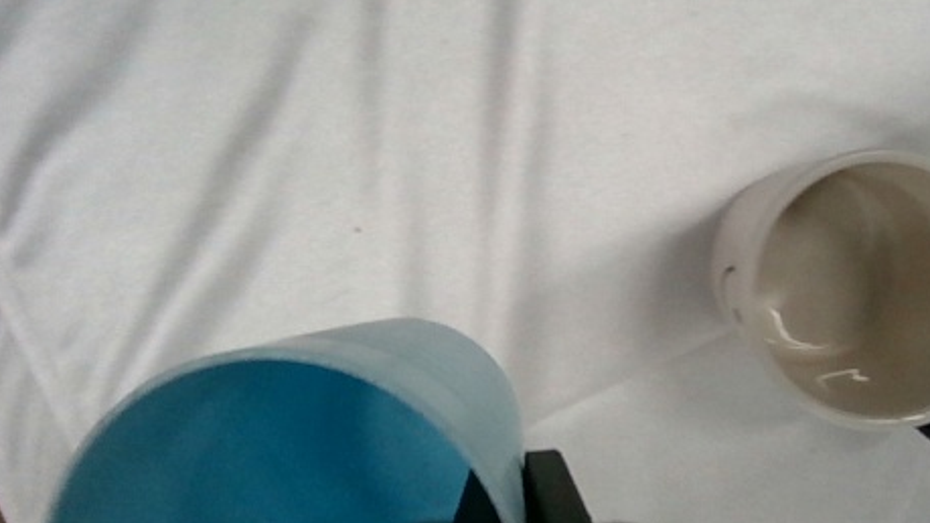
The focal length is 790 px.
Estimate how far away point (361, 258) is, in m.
0.347
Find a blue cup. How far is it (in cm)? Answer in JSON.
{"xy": [333, 440], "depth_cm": 20.3}
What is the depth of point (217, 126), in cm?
34.4
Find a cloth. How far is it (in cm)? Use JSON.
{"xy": [329, 25], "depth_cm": 34.2}
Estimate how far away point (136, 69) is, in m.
0.343
